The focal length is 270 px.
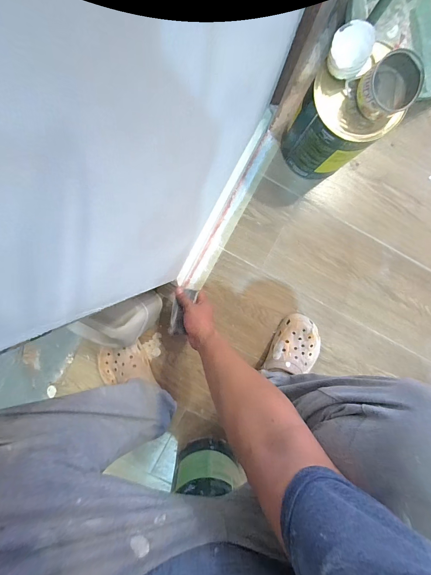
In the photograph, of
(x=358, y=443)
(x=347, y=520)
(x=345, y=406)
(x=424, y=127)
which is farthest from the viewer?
(x=424, y=127)

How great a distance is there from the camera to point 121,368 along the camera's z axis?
63.1 cm

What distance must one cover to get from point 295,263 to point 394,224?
258 millimetres

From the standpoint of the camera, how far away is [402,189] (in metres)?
0.644

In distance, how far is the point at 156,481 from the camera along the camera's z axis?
0.698 meters

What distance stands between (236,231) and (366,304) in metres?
0.376

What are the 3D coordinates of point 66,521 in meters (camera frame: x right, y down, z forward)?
(-0.150, 0.235, 0.269)

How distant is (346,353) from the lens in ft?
2.281

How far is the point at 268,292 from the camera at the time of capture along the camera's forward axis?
67.7 centimetres

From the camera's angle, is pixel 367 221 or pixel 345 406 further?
pixel 367 221

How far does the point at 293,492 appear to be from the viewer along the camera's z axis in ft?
0.778

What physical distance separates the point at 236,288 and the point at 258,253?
0.338 feet

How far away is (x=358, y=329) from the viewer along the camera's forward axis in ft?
2.253

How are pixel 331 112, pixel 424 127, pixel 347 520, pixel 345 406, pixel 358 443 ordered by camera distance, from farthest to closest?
pixel 424 127, pixel 331 112, pixel 345 406, pixel 358 443, pixel 347 520

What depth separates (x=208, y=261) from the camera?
0.665m

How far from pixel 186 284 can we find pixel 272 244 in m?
0.236

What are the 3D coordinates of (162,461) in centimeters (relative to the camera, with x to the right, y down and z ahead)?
(-14.0, 45.5, 70.5)

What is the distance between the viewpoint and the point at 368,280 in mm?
671

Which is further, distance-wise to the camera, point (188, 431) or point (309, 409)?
point (188, 431)

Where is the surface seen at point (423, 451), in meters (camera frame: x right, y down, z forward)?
(0.177, 0.140, 0.229)

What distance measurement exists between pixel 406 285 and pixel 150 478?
82.2 cm

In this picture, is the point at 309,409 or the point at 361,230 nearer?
the point at 309,409

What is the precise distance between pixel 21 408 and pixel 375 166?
837 mm
